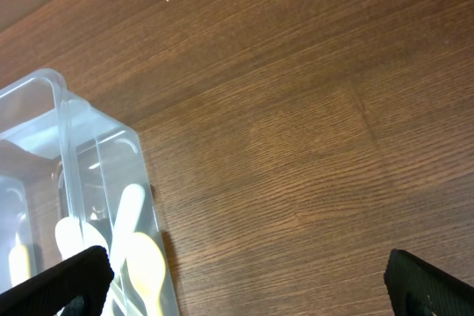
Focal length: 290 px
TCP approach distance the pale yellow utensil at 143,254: 0.109 m
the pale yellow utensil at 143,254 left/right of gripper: left
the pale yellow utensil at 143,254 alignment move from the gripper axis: left: 0.087 m / down: 0.101 m
